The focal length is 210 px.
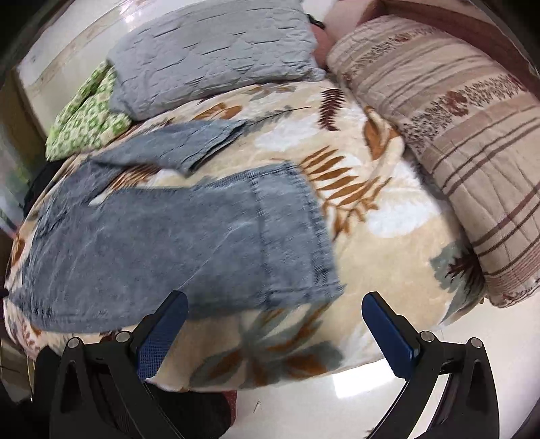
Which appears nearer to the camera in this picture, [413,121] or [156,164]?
[413,121]

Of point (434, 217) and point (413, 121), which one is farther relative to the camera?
point (413, 121)

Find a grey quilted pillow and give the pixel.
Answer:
[212,50]

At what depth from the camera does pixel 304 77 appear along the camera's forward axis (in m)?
0.467

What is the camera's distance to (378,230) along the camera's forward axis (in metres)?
0.191

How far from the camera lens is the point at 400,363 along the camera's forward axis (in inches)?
2.42

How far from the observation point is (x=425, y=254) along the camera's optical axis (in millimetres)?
172

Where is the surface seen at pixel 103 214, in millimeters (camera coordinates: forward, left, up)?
(216, 235, 23)

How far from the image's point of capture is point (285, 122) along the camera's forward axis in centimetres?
33.9

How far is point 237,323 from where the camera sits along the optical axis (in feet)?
0.537

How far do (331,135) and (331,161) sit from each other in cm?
7.0

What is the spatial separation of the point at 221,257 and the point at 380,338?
0.466 feet

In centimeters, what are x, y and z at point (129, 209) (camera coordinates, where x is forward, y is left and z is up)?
(21.4, 18.0, 2.7)

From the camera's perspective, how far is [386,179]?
215mm

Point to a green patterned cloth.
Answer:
[88, 122]

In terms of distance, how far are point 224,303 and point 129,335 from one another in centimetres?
10.0

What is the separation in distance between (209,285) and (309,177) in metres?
0.171

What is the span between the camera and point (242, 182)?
0.780 ft

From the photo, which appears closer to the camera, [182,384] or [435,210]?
[182,384]

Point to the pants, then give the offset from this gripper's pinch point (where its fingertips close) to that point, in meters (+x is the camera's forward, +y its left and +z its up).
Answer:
(176, 243), offset (0.077, 0.106, 0.023)

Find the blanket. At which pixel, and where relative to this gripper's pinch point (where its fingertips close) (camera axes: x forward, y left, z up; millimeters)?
[387, 243], offset (55, -112, 24)

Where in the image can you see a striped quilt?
(455,134)
